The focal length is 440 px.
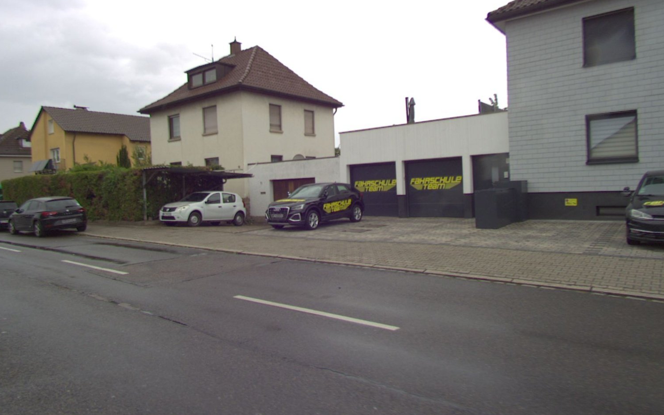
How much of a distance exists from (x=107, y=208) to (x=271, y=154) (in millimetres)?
8758

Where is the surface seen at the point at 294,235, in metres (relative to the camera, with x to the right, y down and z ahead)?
(-1.17, 0.84, 13.76)

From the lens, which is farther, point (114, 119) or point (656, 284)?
point (114, 119)

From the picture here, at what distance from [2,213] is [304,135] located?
15910mm

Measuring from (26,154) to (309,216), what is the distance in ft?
170

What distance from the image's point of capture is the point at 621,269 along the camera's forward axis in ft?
24.2

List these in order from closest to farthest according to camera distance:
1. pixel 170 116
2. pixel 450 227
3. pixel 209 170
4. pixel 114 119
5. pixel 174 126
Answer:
1. pixel 450 227
2. pixel 209 170
3. pixel 170 116
4. pixel 174 126
5. pixel 114 119

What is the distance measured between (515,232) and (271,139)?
50.8 ft

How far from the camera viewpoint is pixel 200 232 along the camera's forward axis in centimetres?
1550

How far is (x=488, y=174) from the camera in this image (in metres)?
15.8

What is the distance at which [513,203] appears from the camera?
46.3ft

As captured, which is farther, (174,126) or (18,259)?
(174,126)

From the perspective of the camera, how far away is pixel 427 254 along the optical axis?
370 inches

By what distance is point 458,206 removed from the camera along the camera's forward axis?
16.6 metres

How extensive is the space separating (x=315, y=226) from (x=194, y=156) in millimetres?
13383

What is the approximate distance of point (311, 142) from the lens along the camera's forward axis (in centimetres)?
2704

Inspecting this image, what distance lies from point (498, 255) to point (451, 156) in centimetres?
802

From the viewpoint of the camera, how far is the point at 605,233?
11.0 meters

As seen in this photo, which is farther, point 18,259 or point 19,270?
point 18,259

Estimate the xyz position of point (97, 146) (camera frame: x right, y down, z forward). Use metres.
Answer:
(-21.97, -5.57, 39.96)

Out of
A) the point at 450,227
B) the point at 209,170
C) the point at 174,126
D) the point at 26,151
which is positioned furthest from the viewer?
the point at 26,151

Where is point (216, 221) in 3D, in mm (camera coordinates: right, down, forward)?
(-4943, 583, 18552)

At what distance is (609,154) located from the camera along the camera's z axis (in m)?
13.4
